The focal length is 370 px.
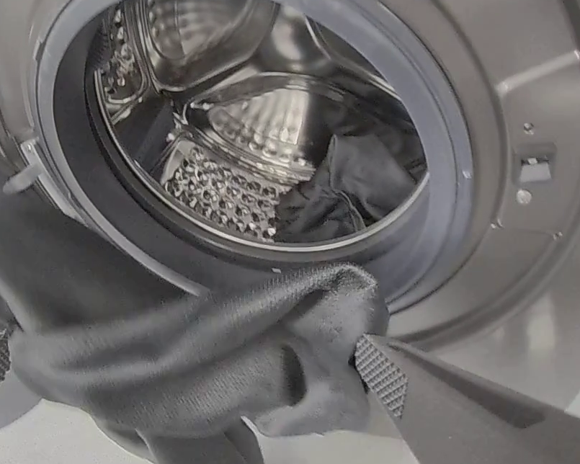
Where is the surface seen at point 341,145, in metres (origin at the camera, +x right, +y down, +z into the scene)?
(0.064, -0.101, 0.448)

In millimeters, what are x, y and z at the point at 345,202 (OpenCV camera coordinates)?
(64, -33, 442)

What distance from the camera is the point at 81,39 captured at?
202 millimetres

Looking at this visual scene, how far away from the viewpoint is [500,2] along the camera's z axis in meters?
0.134

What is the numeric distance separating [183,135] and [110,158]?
0.260 m

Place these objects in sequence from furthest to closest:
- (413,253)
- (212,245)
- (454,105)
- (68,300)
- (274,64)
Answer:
1. (274,64)
2. (212,245)
3. (413,253)
4. (454,105)
5. (68,300)

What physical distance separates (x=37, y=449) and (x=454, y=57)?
0.843 metres

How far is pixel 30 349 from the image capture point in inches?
4.35

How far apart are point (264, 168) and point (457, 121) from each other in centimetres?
46.4

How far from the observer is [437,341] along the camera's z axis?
0.321 meters

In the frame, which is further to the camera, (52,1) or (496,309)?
(496,309)

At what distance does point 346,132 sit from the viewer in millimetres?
557

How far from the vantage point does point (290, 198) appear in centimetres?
53.7

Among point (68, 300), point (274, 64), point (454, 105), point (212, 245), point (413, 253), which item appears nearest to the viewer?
point (68, 300)

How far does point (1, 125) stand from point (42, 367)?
0.925ft

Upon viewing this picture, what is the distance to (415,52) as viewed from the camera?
0.153 metres

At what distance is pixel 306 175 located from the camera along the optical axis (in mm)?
629

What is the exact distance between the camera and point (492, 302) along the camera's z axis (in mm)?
272

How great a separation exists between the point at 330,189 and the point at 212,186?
8.24 inches

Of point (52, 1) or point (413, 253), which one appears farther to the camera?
point (413, 253)

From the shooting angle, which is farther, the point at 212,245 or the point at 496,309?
the point at 212,245

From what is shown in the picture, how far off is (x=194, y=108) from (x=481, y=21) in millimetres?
499

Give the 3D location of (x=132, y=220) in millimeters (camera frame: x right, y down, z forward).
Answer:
(-158, -9, 358)
